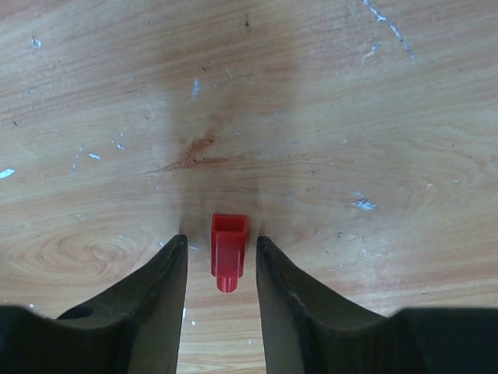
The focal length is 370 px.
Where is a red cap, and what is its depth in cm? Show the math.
Position in the image: (228, 252)
Opposite edges: (211, 253), (244, 253)
Size in the image = 244 - 211 = 33 px
Real size ~ 1.3 cm
Depth = focal length * real size / size in the image = 370 * 1.3 / 33 = 14.6 cm
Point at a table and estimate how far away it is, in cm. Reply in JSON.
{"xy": [350, 85], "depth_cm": 11.3}
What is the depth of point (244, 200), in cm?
13.9
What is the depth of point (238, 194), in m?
0.138
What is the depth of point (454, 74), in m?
0.109
